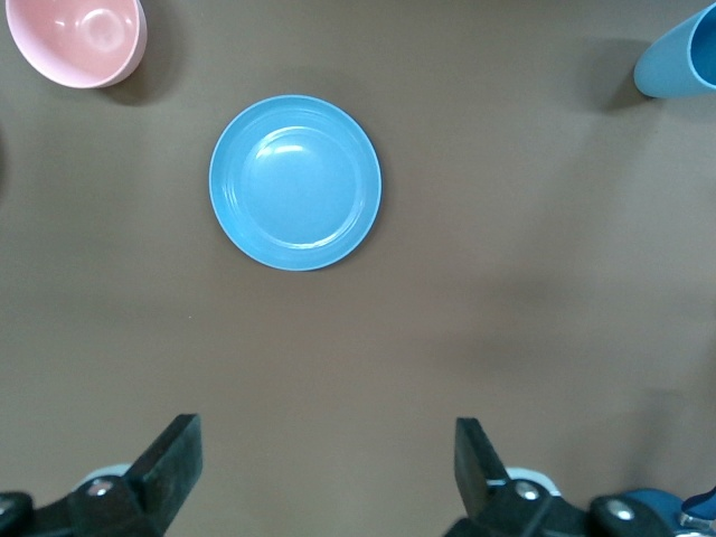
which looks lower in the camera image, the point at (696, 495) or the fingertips In the camera image, the point at (696, 495) appears lower than the fingertips.
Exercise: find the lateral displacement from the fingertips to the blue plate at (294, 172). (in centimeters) Maybe 6.4 centimeters left.
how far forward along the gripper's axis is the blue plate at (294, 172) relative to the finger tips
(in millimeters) 369 millimeters ahead.
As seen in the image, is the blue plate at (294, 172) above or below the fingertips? The blue plate at (294, 172) appears above the fingertips in the image.
